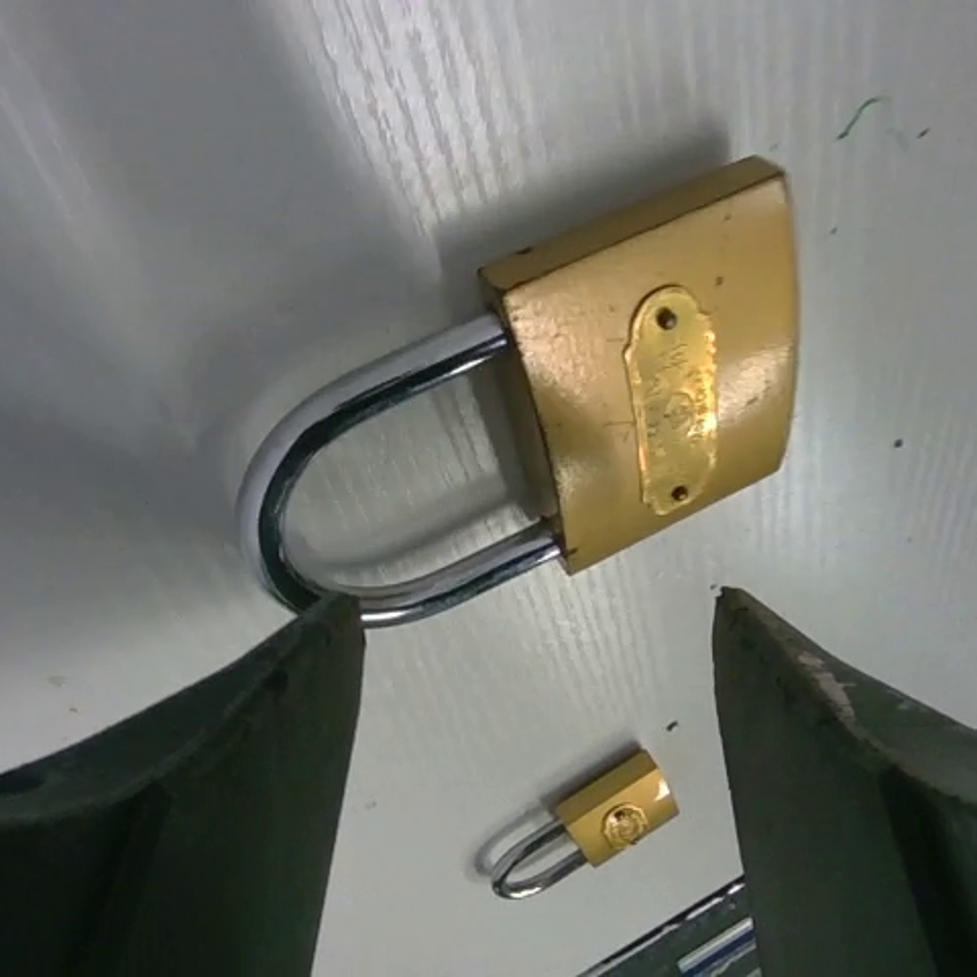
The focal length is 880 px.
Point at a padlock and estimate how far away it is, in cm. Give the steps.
Location: (644, 306)
Opposite edges: (243, 547), (797, 300)
Span in the image = sqrt((797 - 243)^2 + (547 - 300)^2) = 607 px
Real span: about 9.5 cm
Depth = focal length * real span / span in the image = 880 * 9.5 / 607 = 13.8 cm
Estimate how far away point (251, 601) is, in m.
0.15
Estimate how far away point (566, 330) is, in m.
0.13
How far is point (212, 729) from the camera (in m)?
0.09
